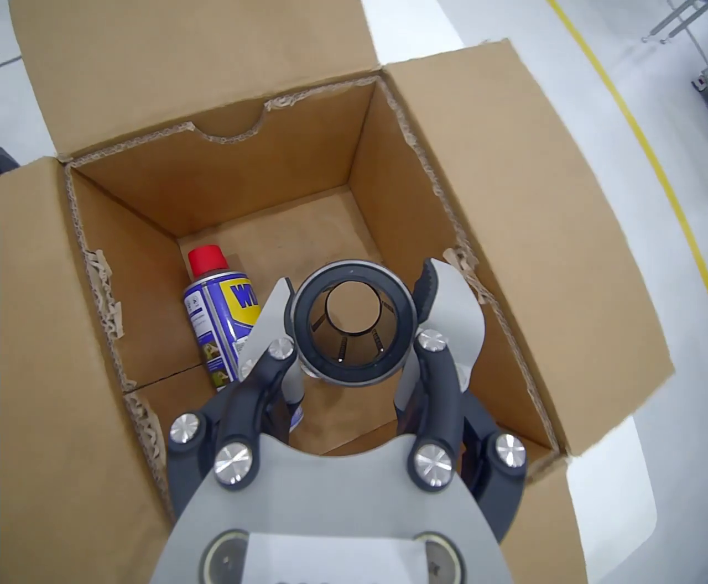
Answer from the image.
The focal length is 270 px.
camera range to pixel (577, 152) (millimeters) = 193
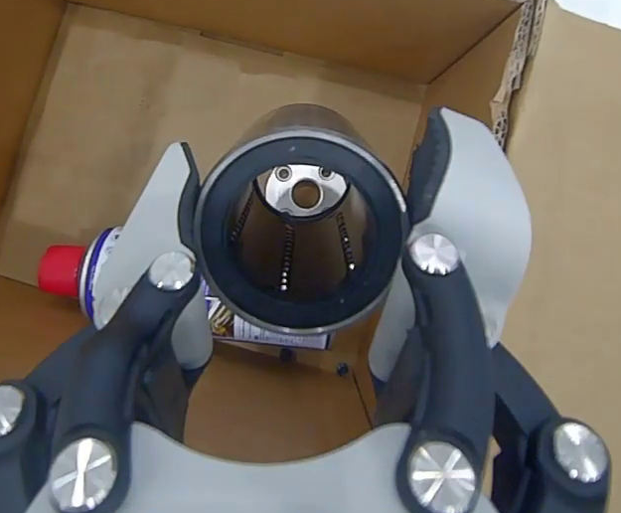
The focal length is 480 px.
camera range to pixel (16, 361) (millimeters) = 243
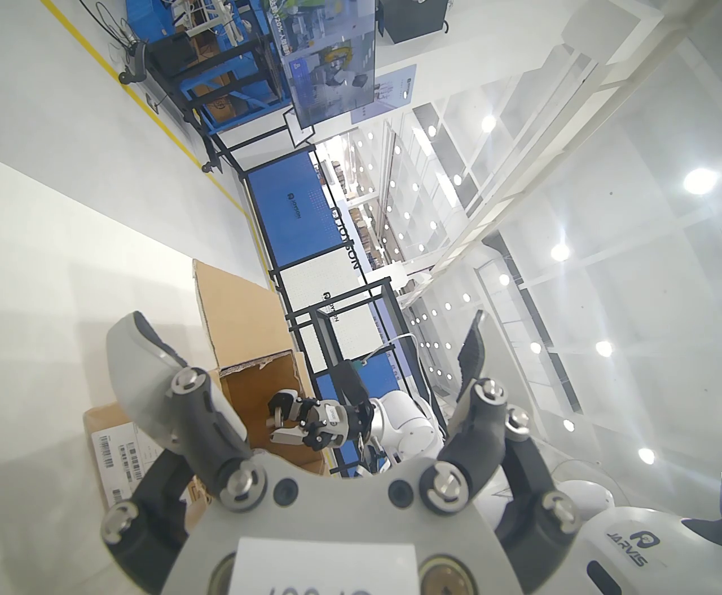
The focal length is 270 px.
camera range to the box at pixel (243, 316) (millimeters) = 361
